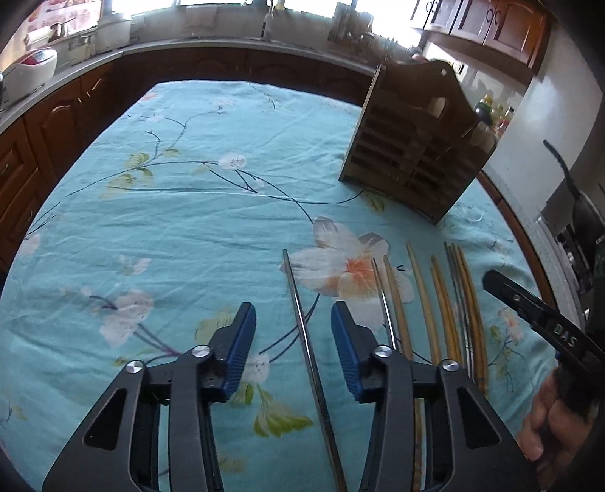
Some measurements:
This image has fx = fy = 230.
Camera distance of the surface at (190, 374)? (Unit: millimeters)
66 millimeters or so.
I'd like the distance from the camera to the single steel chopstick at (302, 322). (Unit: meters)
It's 0.147 meters away.
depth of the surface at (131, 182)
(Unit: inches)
7.2 inches or so.
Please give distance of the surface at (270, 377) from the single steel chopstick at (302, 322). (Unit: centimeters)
They're about 4.2 centimeters apart.
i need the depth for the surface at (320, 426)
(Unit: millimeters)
I'd say 109 millimeters.
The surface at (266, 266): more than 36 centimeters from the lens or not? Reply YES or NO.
NO.
